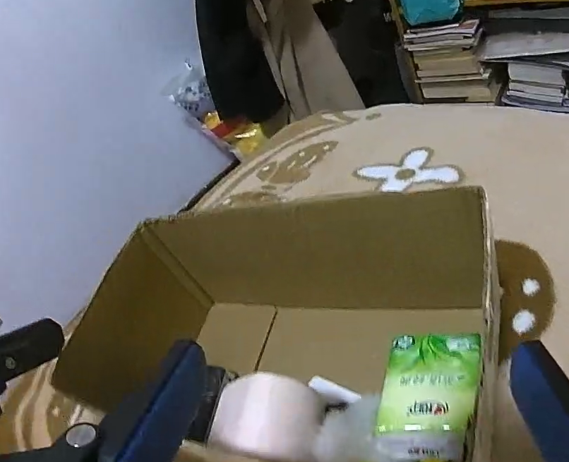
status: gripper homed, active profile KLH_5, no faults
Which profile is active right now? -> KLH_5
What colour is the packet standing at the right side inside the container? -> Green and white
Give the depth of the open cardboard box @ column 304, row 254 relative to the camera. -> Around 28.2 cm.
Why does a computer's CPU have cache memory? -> It keeps frequently used data close to the processor so it can be read faster than from main RAM.
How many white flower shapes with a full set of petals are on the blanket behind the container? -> Just one
What's the spatial distance between the white roll @ column 269, row 416 and pixel column 474, row 10? -> Around 105.9 cm.
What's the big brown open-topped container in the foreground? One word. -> Box
